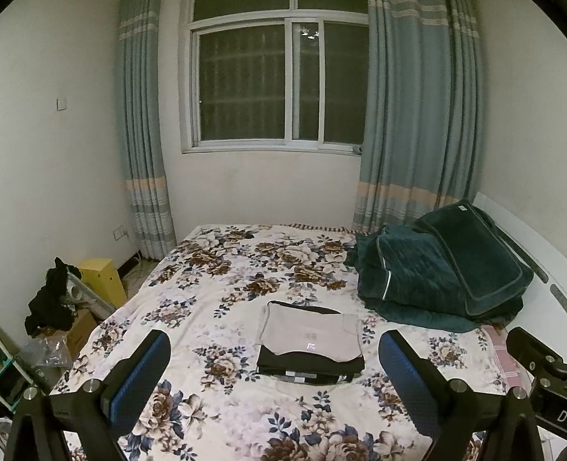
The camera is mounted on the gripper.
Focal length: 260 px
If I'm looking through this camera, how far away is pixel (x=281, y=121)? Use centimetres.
about 176.9 cm
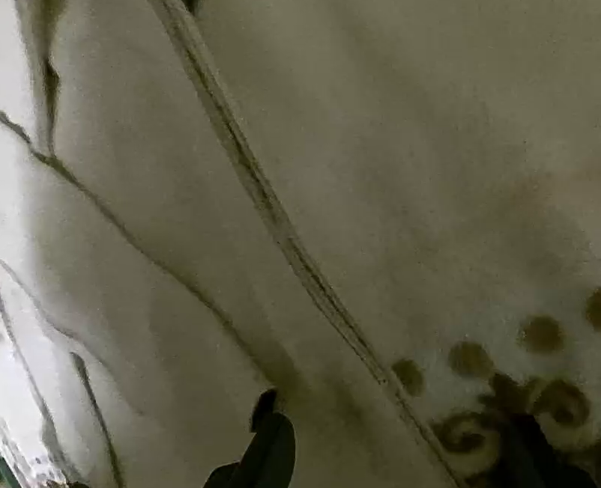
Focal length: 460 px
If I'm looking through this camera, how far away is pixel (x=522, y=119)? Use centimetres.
about 7.8 cm
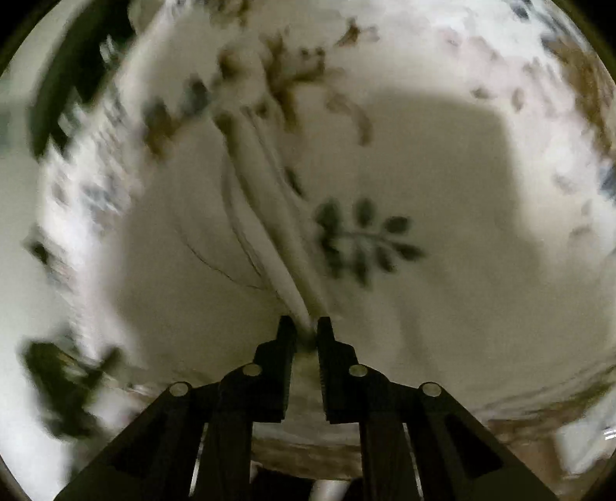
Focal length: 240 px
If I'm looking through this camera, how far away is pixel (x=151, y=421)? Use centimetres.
about 4.2 cm
